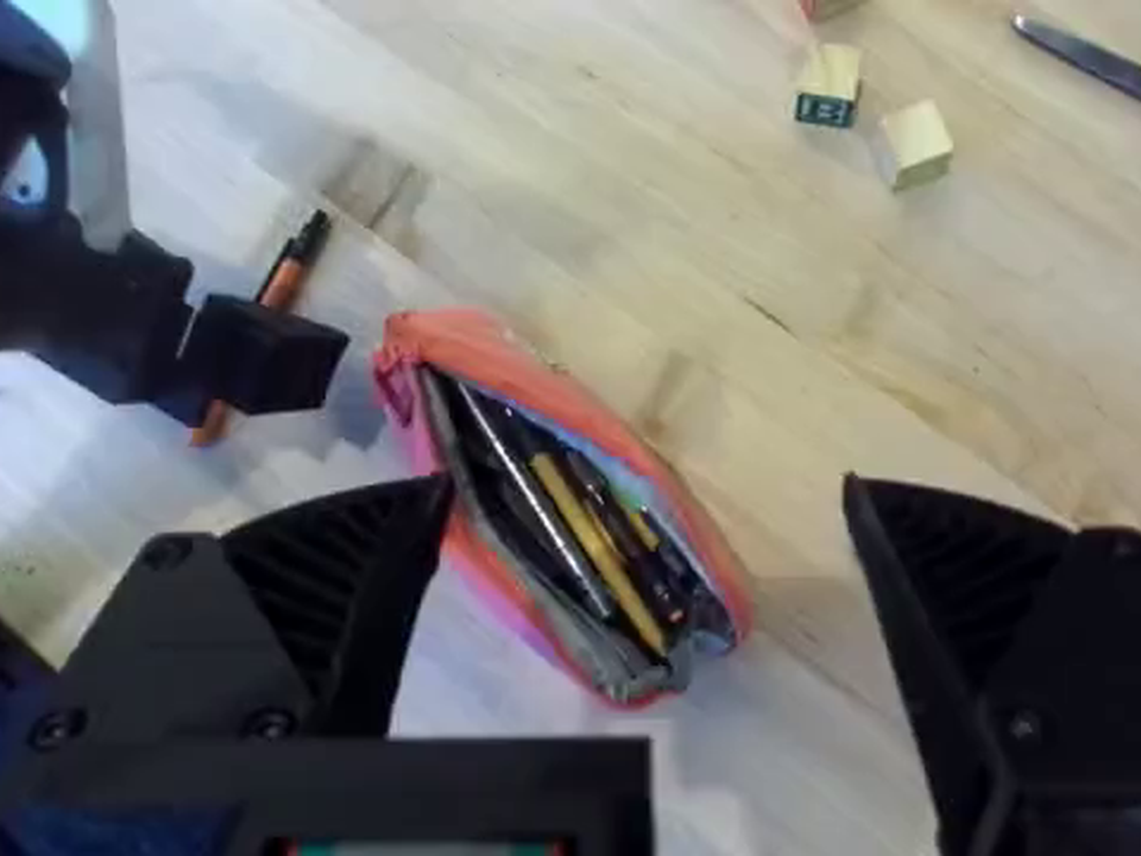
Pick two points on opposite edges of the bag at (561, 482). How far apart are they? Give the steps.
Real size ≈ 9.5 cm
Endpoints: (467, 577), (622, 422)
Size in the image = √((622 − 467)² + (577 − 422)²) = 219 px
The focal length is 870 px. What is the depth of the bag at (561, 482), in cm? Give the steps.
Depth = focal length × real size / size in the image = 870 × 9.5 / 219 = 37.7 cm
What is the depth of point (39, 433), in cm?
48.6
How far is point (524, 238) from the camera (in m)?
0.48
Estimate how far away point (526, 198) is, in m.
0.49
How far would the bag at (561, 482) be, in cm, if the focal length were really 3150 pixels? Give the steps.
Depth = focal length × real size / size in the image = 3150 × 9.5 / 219 = 136.6 cm
